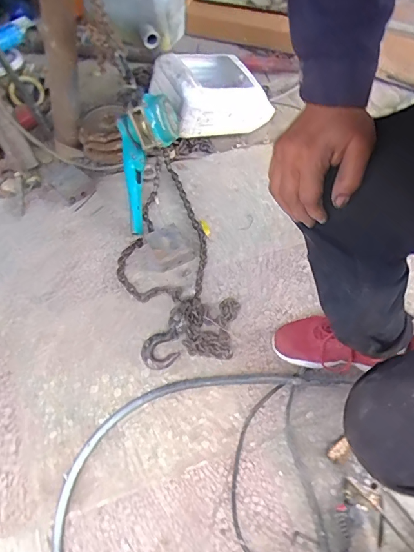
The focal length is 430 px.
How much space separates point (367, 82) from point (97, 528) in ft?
2.525

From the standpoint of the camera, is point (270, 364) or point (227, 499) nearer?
point (227, 499)

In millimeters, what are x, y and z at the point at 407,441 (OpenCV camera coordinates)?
(210, 173, 448)

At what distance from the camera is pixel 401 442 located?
1.479 ft

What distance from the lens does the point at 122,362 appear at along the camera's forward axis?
2.897 feet

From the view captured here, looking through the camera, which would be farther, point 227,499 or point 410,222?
point 227,499

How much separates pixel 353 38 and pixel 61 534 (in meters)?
0.820

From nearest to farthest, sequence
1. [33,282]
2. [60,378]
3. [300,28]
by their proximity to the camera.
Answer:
[300,28] → [60,378] → [33,282]

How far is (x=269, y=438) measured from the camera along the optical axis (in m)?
0.813

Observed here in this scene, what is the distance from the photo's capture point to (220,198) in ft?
3.839

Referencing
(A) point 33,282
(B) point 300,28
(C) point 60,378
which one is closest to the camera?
(B) point 300,28

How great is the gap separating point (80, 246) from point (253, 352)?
494 mm

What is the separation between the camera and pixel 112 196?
1141 mm

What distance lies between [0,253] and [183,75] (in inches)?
26.02

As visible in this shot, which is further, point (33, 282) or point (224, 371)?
point (33, 282)

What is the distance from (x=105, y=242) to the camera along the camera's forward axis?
3.484ft

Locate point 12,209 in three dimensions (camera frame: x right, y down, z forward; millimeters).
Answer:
(-506, -174, 1115)

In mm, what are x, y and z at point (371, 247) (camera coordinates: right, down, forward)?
(210, -36, 548)

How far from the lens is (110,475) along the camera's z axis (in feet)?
2.506

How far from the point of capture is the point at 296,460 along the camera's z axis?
0.783 metres

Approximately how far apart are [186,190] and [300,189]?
715mm

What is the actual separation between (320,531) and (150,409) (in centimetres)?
36.4

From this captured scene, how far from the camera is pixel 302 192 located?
493mm
